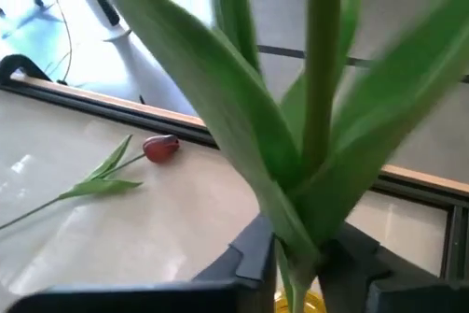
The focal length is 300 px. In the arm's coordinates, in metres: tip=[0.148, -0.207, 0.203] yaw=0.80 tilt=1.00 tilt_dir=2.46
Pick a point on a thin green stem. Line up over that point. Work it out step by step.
Thin green stem: pixel (33, 211)
Where the gripper would land: (300, 219)
Offset right in the picture ≈ -0.349 m
Offset up in the picture ≈ 0.131 m
Picture right, in the arm's axes = (cos(yaw), sin(yaw)) = (cos(0.80), sin(0.80)) = (0.697, 0.717)
Picture up, in the arm's axes = (-sin(yaw), cos(yaw)) = (-0.717, 0.697)
Move = offset right × picture right + offset up × picture up = -0.349 × (0.697, 0.717) + 0.131 × (-0.717, 0.697) = (-0.337, -0.159) m
Goal = tip + move = (0.148, -0.207) + (-0.337, -0.159) = (-0.189, -0.366) m
Distance to move = √((-0.337)² + (-0.159)²) = 0.373 m
Already lined up (within 0.02 m)? 0.373 ≥ 0.02, so no
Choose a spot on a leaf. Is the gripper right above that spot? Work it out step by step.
Leaf: pixel (393, 96)
Where the gripper would land: (300, 219)
Offset right in the picture ≈ 0.026 m
Offset up in the picture ≈ 0.009 m
Picture right, in the arm's axes = (cos(yaw), sin(yaw)) = (cos(0.80), sin(0.80)) = (0.697, 0.717)
Picture up, in the arm's axes = (-sin(yaw), cos(yaw)) = (-0.717, 0.697)
Move = offset right × picture right + offset up × picture up = 0.026 × (0.697, 0.717) + 0.009 × (-0.717, 0.697) = (0.012, 0.025) m
Goal = tip + move = (0.148, -0.207) + (0.012, 0.025) = (0.160, -0.182) m
Distance to move = √(0.012² + 0.025²) = 0.028 m
Lined up (within 0.02 m)? 0.028 ≥ 0.02, so no
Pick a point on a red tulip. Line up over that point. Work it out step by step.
Red tulip: pixel (160, 145)
Where the gripper would land: (300, 219)
Offset right in the picture ≈ -0.178 m
Offset up in the picture ≈ 0.202 m
Picture right, in the arm's axes = (cos(yaw), sin(yaw)) = (cos(0.80), sin(0.80)) = (0.697, 0.717)
Picture up, in the arm's axes = (-sin(yaw), cos(yaw)) = (-0.717, 0.697)
Move = offset right × picture right + offset up × picture up = -0.178 × (0.697, 0.717) + 0.202 × (-0.717, 0.697) = (-0.269, 0.013) m
Goal = tip + move = (0.148, -0.207) + (-0.269, 0.013) = (-0.121, -0.194) m
Distance to move = √((-0.269)² + 0.013²) = 0.269 m
Already lined up (within 0.02 m)? 0.269 ≥ 0.02, so no
